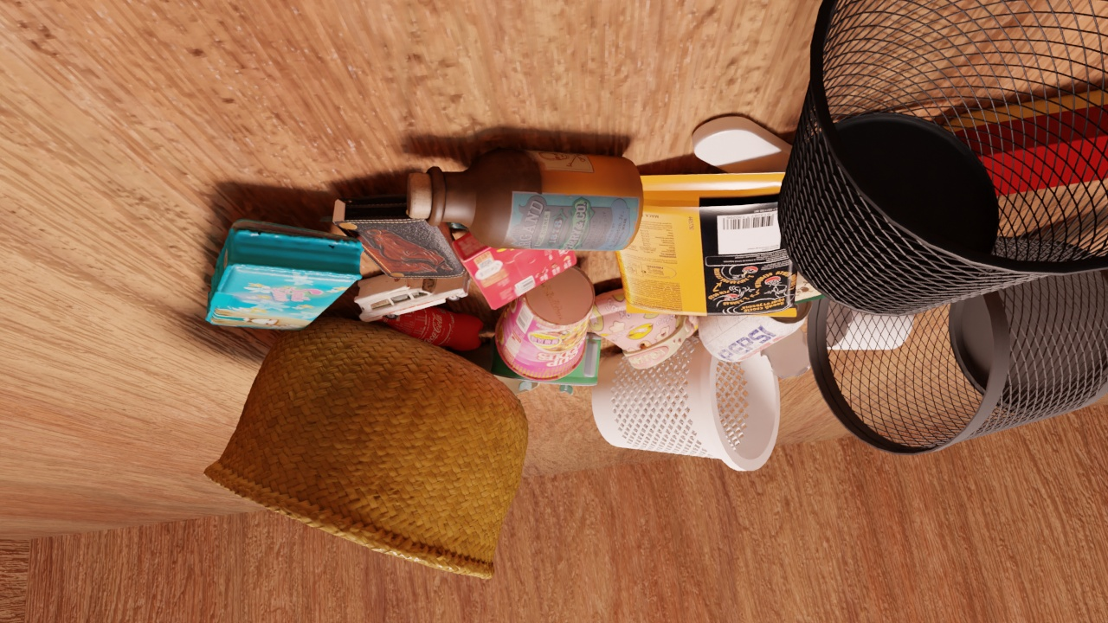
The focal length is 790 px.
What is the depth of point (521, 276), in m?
0.65
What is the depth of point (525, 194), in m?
0.51
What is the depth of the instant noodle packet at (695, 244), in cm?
67.2
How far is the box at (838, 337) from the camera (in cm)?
97.6
